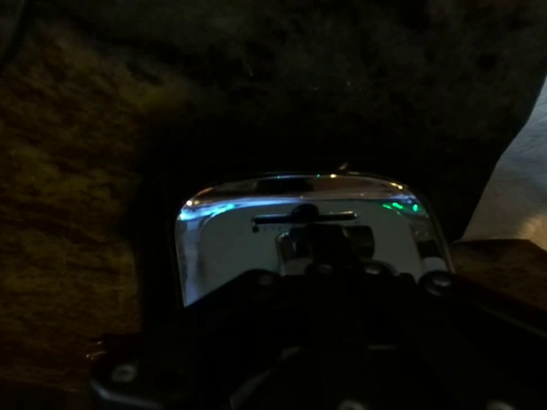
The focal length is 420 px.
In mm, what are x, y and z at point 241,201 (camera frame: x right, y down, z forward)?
(-16, -2, 207)

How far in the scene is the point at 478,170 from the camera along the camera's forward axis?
11.73 inches

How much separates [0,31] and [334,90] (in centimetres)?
15.7

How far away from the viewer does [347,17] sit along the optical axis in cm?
19.2

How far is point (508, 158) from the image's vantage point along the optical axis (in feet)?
0.94

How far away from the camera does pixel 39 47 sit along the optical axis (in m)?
0.18

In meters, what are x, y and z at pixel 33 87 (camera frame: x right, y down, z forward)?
(-0.114, -0.056, 0.191)

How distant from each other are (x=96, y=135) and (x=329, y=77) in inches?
4.97

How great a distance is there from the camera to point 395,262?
20.5 cm

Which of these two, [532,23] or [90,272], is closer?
[532,23]

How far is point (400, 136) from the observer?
259mm

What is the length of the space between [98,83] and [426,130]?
0.19m

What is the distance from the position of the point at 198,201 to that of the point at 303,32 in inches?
3.67

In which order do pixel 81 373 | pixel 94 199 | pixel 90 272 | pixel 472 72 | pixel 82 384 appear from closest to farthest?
1. pixel 82 384
2. pixel 472 72
3. pixel 94 199
4. pixel 90 272
5. pixel 81 373

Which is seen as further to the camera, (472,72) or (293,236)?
(472,72)

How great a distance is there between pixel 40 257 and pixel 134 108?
0.513ft

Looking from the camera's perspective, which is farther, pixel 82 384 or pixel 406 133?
pixel 406 133

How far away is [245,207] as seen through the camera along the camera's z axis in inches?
8.14

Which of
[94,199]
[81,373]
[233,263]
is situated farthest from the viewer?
[81,373]

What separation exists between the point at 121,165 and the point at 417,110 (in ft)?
0.57

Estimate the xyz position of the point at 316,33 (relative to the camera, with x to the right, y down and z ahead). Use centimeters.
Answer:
(2.0, -7.9, 19.6)

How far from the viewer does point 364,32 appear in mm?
200

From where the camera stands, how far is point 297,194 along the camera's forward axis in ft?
0.70
